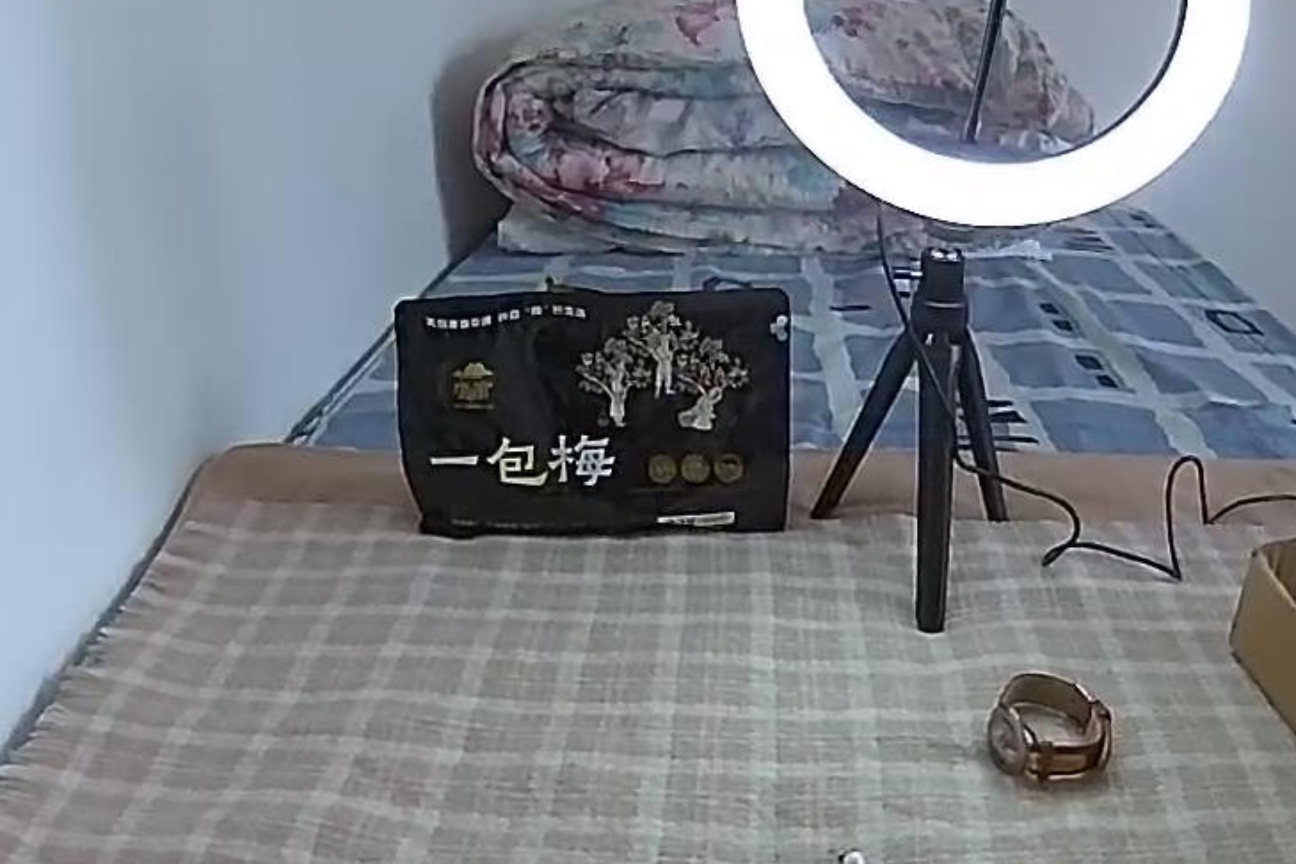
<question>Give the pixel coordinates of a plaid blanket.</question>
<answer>(464, 749)</answer>
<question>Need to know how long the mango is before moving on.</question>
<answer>no mango in this image</answer>
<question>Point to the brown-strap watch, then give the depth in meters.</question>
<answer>(1051, 731), 0.516 metres</answer>
